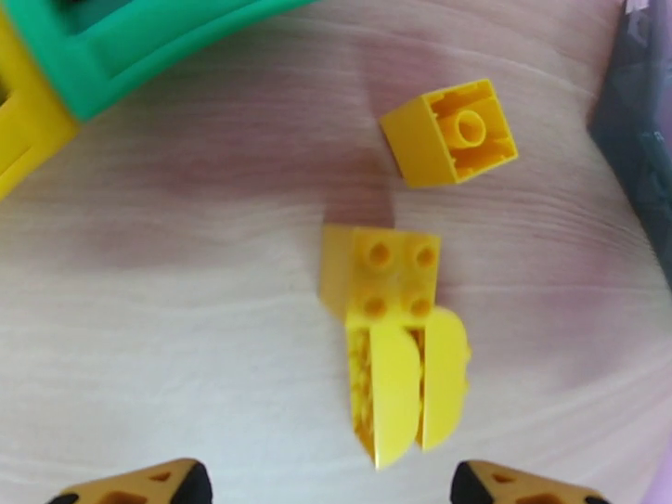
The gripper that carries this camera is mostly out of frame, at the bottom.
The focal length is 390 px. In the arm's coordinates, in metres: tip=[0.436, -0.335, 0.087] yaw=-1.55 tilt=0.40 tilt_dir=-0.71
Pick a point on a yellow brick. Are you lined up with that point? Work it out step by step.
Yellow brick: pixel (449, 135)
Where the gripper would land: (282, 372)
Gap right in the picture ≈ 0.051 m
Gap up in the picture ≈ 0.094 m
Picture right, in the arm's axes = (cos(yaw), sin(yaw)) = (cos(-1.55), sin(-1.55)) = (0.021, -1.000)
Picture up, in the arm's axes = (-sin(yaw), cos(yaw)) = (1.000, 0.021)
Move = gap right · picture right + gap up · picture up = 0.051 · (0.021, -1.000) + 0.094 · (1.000, 0.021) = (0.095, -0.049) m
Target = tip + move = (0.436, -0.335) + (0.095, -0.049) = (0.531, -0.384) m
Length of the move = √(0.095² + (-0.049)²) = 0.107 m
Lined up (within 0.02 m)? 0.107 ≥ 0.02, so no
